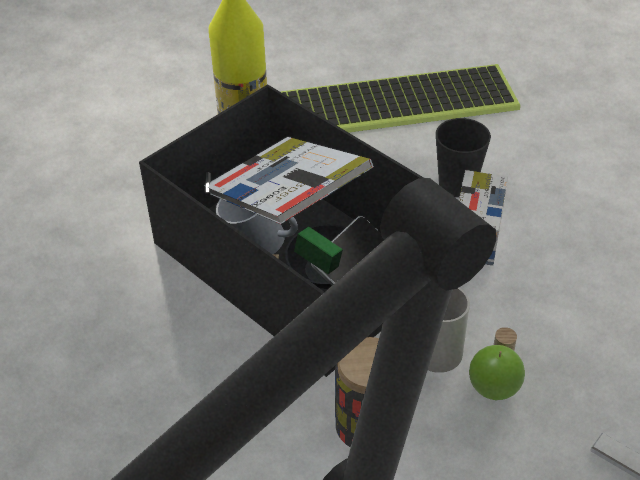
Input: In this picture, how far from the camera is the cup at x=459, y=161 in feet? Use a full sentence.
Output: From the viewpoint of this photo, the cup at x=459, y=161 is 5.2ft away.
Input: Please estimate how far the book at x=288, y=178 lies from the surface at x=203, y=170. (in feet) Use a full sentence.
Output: distance from the book at x=288, y=178 to the surface at x=203, y=170 is roughly 0.7ft
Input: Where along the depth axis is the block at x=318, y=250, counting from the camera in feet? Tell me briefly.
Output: The block at x=318, y=250 lies at roughly 4.5ft from the camera.
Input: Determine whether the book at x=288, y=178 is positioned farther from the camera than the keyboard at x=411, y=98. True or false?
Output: false
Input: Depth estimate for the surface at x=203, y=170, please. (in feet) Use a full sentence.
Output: The camera sees the surface at x=203, y=170 at a depth of 5.1ft.
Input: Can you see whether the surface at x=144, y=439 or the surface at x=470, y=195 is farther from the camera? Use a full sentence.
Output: Of the surface at x=144, y=439 and the surface at x=470, y=195, the camera is farther from the surface at x=470, y=195.
